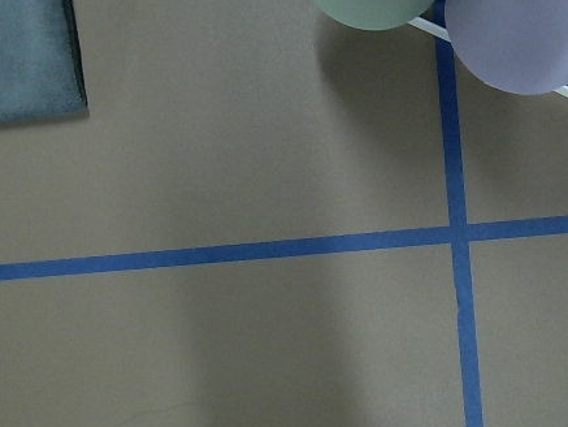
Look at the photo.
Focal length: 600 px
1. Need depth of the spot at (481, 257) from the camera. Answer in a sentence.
The depth of the spot at (481, 257) is 33.7 cm.
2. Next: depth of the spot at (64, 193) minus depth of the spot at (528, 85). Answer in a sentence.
The spot at (64, 193) sits deeper in the scene than the spot at (528, 85), by 11.9 cm.
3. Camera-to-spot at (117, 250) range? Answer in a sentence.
Measured from the camera, the spot at (117, 250) is 37.6 cm away.
